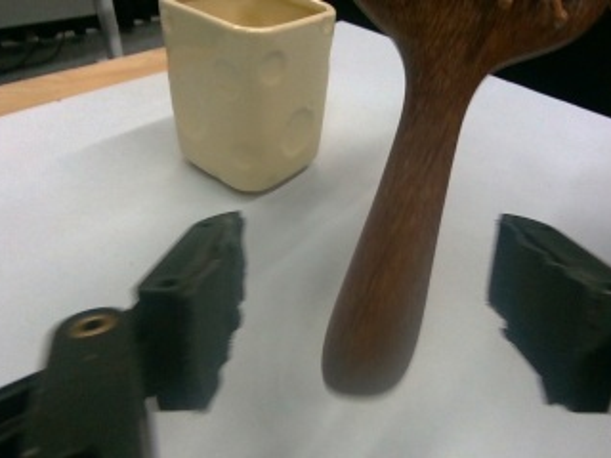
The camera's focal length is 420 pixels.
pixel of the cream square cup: 249,86
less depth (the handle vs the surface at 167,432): the handle
